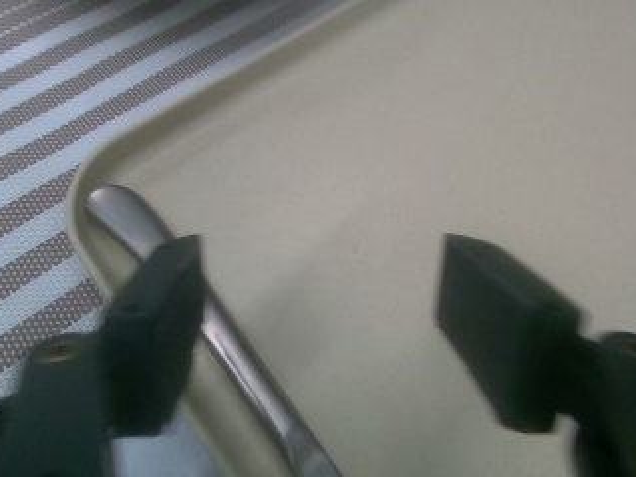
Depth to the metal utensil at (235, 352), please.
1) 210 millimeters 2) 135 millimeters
2
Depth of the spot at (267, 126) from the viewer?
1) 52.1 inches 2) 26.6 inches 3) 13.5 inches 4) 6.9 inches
4
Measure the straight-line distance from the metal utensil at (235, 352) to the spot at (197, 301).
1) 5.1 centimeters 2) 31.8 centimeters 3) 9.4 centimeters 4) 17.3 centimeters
1
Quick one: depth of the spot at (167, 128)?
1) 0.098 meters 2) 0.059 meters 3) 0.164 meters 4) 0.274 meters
3
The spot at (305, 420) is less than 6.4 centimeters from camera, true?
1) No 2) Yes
1
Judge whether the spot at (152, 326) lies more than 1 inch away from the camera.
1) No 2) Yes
2
